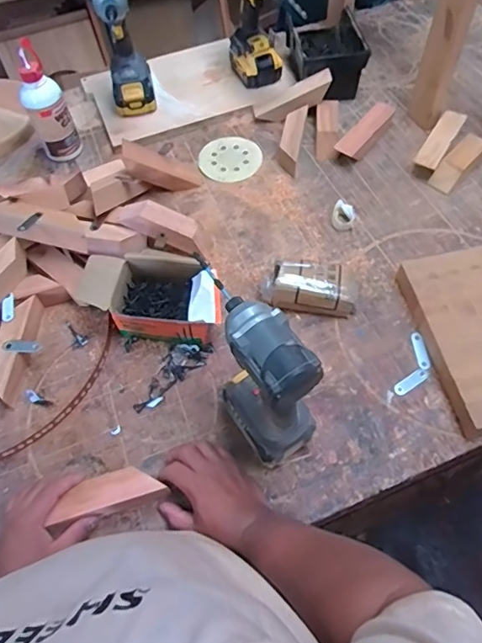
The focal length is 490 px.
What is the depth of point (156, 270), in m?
0.693
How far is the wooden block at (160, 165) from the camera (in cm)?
87.5
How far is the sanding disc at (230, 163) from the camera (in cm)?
93.6
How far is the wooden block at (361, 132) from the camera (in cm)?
94.1
